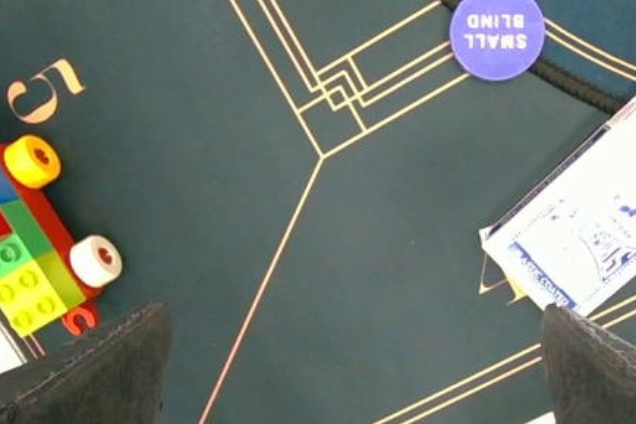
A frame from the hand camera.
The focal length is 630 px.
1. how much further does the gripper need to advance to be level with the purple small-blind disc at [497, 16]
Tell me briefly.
Looks like 20.1 cm.
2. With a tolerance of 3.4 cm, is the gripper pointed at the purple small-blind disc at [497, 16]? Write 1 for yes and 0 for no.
0
